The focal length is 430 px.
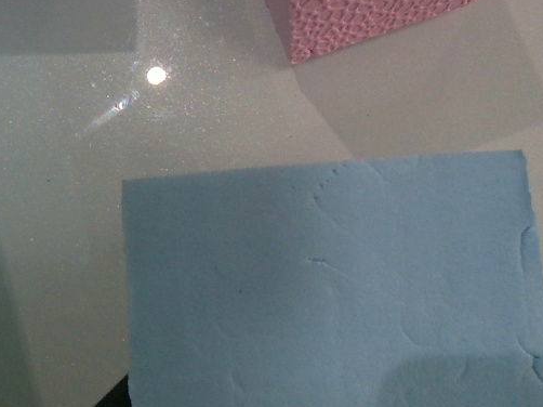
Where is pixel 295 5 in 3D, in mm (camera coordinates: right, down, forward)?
(6, -46, 102)

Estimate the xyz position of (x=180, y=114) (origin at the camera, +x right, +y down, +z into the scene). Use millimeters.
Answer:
(-28, -27, 136)

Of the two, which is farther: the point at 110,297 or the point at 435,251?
the point at 110,297

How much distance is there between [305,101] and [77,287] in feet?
0.290

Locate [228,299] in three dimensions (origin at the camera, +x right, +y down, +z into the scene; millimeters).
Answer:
(-6, 14, 62)

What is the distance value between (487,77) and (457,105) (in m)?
0.014

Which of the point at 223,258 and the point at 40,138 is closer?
the point at 223,258

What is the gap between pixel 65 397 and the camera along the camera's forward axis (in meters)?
0.122

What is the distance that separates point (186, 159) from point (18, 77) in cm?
6.0

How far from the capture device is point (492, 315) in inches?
2.36

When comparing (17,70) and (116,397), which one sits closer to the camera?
(116,397)

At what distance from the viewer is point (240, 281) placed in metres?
0.062

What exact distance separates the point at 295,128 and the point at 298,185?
0.239ft

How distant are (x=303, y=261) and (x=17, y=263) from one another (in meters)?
0.105

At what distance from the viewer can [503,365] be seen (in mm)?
59

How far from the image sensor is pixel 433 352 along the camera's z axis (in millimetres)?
59

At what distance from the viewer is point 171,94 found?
137mm

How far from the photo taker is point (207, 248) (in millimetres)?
63

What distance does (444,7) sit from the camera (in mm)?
129

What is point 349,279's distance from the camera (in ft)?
0.200

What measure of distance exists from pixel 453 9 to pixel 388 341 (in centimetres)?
11.4
